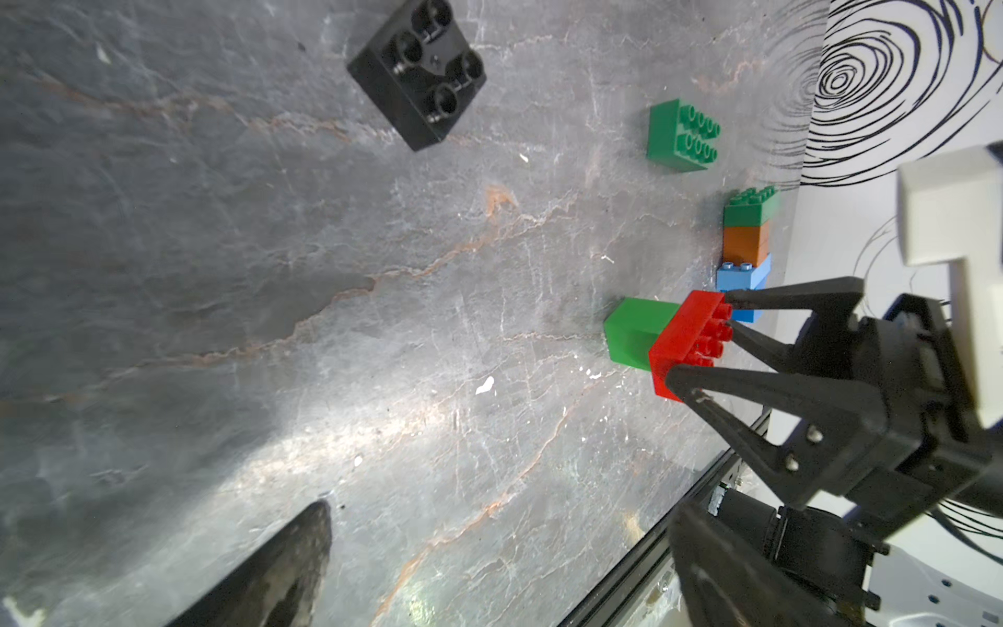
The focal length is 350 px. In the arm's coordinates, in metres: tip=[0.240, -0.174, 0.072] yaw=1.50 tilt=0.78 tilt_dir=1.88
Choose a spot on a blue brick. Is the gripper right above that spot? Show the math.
Blue brick: pixel (736, 277)
Where the gripper would land: (391, 425)
Offset right in the picture: about 0.360 m
Offset up in the picture: about 0.033 m
Picture right, in the arm's axes = (cos(yaw), sin(yaw)) = (cos(1.50), sin(1.50)) = (0.071, 0.997)
Picture up, in the arm's axes = (-sin(yaw), cos(yaw)) = (-0.997, 0.071)
Move = offset right * picture right + offset up * picture up = 0.360 * (0.071, 0.997) + 0.033 * (-0.997, 0.071) = (-0.007, 0.361) m
New position = tip + move = (0.240, -0.174) + (-0.007, 0.361) = (0.233, 0.187) m
Distance to move = sqrt((-0.007)^2 + 0.361^2) = 0.361 m
Lined up (within 0.02 m)? 0.361 >= 0.02, so no
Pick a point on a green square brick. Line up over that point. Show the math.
Green square brick: pixel (635, 325)
Where the gripper would land: (391, 425)
Offset right in the picture: about 0.154 m
Offset up in the picture: about 0.018 m
Picture right, in the arm's axes = (cos(yaw), sin(yaw)) = (cos(1.50), sin(1.50)) = (0.071, 0.997)
Picture up, in the arm's axes = (-sin(yaw), cos(yaw)) = (-0.997, 0.071)
Move = offset right * picture right + offset up * picture up = 0.154 * (0.071, 0.997) + 0.018 * (-0.997, 0.071) = (-0.007, 0.155) m
New position = tip + move = (0.240, -0.174) + (-0.007, 0.155) = (0.233, -0.019) m
Distance to move = sqrt((-0.007)^2 + 0.155^2) = 0.155 m
Lined up before moving (within 0.02 m)? 0.155 >= 0.02, so no
